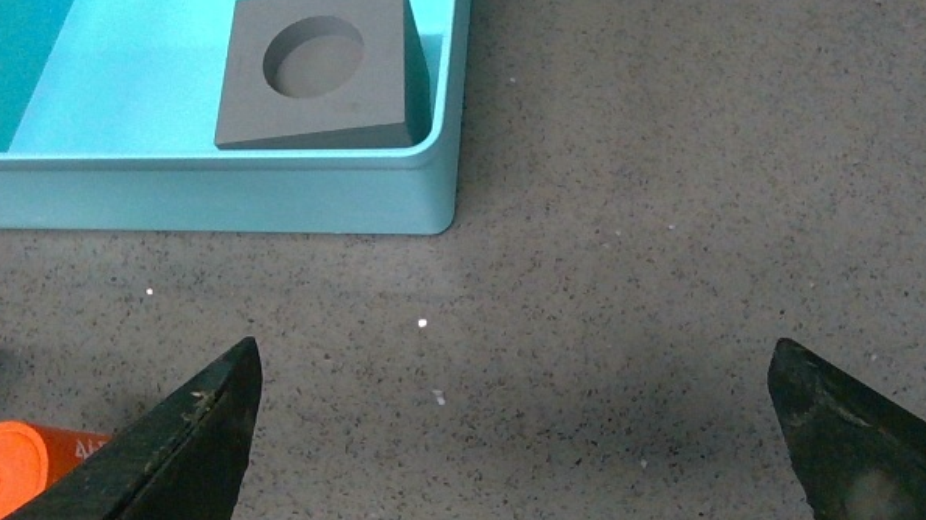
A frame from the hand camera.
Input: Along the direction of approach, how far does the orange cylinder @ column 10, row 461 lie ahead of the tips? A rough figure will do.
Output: 8 cm forward.
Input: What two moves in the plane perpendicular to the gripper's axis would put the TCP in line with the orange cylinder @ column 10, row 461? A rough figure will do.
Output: You'd move 18 cm left and 13 cm down.
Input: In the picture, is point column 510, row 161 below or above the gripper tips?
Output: Point column 510, row 161 appears above the gripper tips in the picture.
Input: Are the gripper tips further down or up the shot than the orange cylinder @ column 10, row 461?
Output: In the shot, the gripper tips appear further up.
